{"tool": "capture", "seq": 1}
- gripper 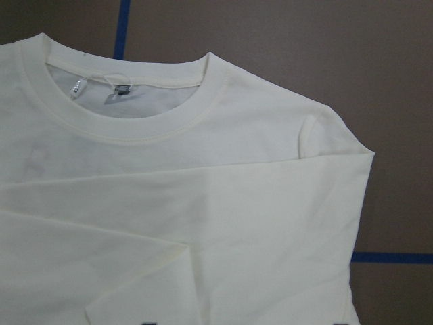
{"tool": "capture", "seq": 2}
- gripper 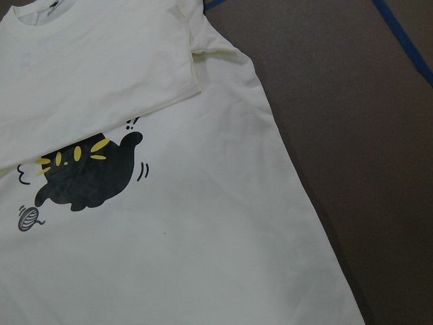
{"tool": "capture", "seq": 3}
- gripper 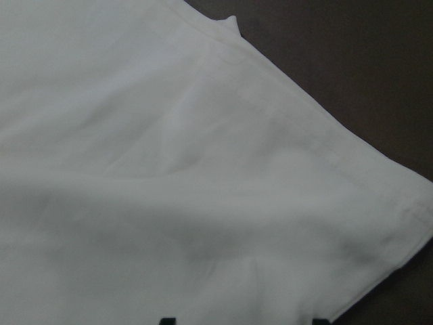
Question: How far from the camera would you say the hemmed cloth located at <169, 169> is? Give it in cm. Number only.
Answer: 18.7

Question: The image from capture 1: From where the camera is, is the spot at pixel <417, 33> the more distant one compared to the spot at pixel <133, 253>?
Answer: Yes

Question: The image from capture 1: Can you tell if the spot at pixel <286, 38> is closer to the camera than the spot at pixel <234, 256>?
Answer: No

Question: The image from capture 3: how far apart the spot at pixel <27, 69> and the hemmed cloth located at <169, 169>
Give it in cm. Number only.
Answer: 14.2

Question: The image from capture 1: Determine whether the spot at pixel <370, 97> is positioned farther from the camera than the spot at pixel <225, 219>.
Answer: Yes

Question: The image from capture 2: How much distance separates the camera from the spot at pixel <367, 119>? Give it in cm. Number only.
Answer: 29.1

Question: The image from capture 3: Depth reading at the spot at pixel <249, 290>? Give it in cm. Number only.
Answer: 16.0

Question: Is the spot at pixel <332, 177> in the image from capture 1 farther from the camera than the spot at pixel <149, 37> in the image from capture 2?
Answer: No

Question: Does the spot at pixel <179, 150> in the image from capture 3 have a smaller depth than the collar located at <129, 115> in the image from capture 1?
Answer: Yes

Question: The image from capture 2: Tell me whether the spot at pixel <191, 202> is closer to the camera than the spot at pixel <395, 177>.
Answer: No

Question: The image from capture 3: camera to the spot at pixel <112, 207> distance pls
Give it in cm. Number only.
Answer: 18.1

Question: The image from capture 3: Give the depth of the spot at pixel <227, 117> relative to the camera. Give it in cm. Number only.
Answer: 18.9

